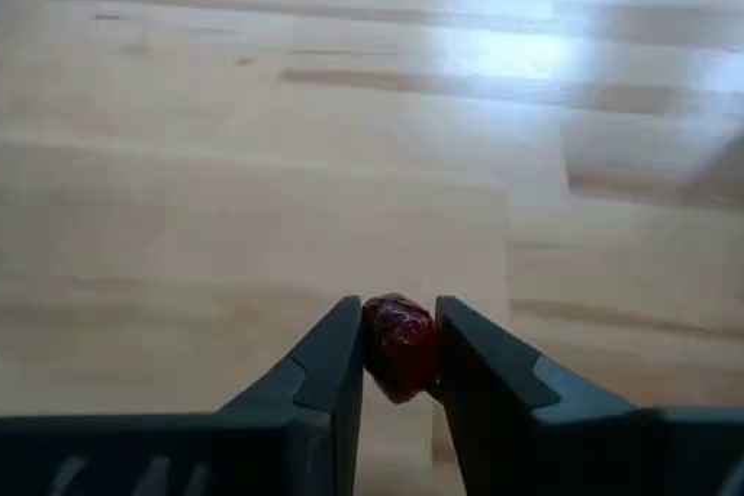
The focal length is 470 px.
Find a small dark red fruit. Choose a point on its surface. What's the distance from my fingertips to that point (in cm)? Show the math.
Where the fingertips would meet: at (406, 316), depth ≈ 10.9 cm
Small dark red fruit: at (401, 328), depth ≈ 9.6 cm
Forward = object depth - fingertip depth = 9.6 - 10.9 = -1.3 cm
Right of the fingertips ≈ -0.2 cm
Down from the fingertips ≈ 0.0 cm
Distance = sqrt(forward^2 + right^2 + down^2) = sqrt((-1.3)^2 + (-0.2)^2 + 0.0^2) = 1.3 cm
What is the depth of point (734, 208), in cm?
16.3
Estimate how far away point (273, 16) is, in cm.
21.5
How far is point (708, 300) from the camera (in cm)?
14.5
